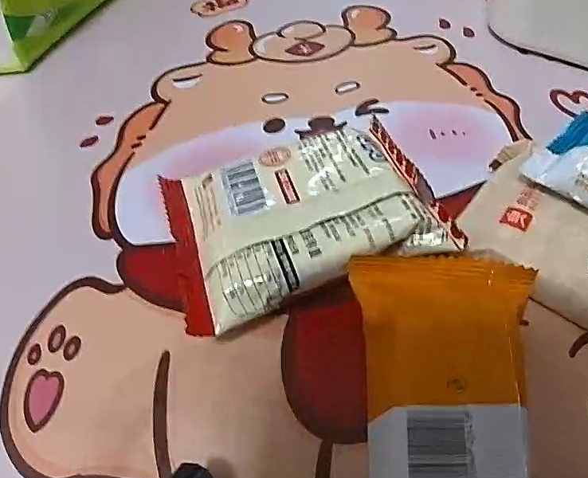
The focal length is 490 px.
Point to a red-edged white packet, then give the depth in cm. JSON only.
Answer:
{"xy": [295, 217], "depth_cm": 14.3}

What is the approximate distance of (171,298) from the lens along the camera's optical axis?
14.9 cm

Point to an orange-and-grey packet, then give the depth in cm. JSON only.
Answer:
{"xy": [448, 448], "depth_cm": 9.5}

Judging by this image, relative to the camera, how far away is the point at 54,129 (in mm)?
214

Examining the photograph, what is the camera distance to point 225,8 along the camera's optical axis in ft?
0.90

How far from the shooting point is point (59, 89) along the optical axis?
0.777 ft

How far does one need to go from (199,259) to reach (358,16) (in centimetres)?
18.6

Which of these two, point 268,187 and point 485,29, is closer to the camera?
point 268,187

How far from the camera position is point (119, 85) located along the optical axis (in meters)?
0.23

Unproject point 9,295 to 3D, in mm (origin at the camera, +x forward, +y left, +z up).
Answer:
(156, 104, -15)

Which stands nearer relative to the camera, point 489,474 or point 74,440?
point 489,474

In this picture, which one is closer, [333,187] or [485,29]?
[333,187]

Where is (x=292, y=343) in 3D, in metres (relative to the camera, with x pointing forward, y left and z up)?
(0.136, 0.001, -0.029)

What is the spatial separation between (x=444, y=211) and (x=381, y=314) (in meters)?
0.06

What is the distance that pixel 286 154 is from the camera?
16.5cm

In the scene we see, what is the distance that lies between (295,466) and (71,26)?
299 mm

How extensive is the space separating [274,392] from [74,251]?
91mm

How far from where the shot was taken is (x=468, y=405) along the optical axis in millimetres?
101

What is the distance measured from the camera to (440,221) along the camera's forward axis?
0.14m
